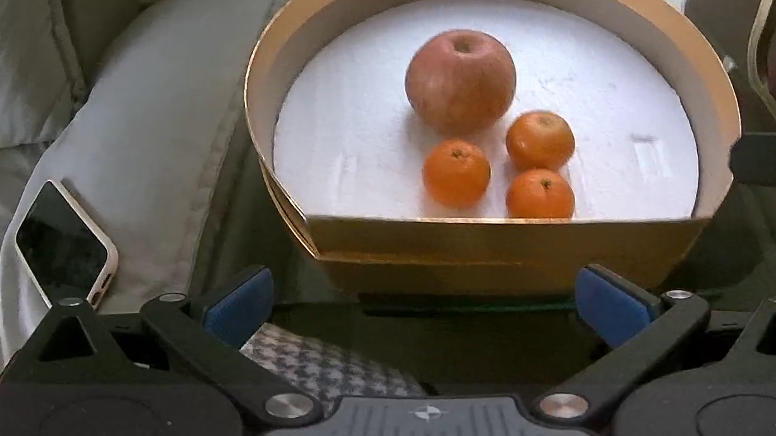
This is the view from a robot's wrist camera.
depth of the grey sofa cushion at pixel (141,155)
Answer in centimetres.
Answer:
35.1 centimetres
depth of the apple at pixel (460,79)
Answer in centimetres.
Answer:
31.9 centimetres
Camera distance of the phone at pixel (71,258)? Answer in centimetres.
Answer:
28.5 centimetres
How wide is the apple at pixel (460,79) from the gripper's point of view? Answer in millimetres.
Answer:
79 millimetres
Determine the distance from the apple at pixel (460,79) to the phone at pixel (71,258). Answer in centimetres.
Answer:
33.3 centimetres
